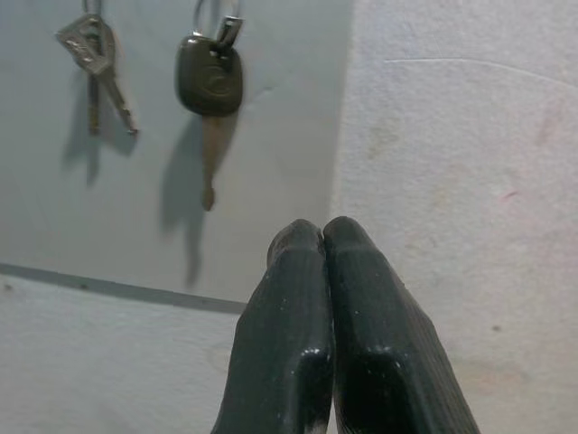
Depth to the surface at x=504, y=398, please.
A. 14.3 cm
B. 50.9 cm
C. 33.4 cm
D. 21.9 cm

D. 21.9 cm

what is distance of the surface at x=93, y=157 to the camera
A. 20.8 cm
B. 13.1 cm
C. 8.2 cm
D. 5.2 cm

A. 20.8 cm

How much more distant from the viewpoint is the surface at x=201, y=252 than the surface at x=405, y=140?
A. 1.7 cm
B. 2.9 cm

B. 2.9 cm

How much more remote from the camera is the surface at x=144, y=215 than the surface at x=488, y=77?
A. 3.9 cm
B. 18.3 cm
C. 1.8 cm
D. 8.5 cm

A. 3.9 cm

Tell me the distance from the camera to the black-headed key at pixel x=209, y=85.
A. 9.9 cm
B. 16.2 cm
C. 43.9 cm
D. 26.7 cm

B. 16.2 cm

